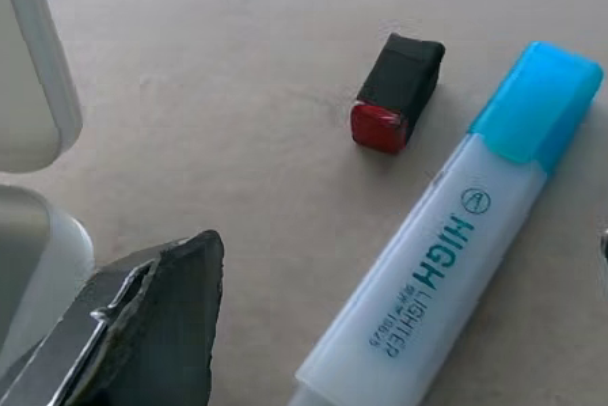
**Question:** What width must the gripper clear to close on the blue cap in cm?
**Answer:** approximately 2.3 centimeters

**Question:** Give me the depth of the blue cap. In cm, please.
**Answer:** approximately 14.0 centimeters

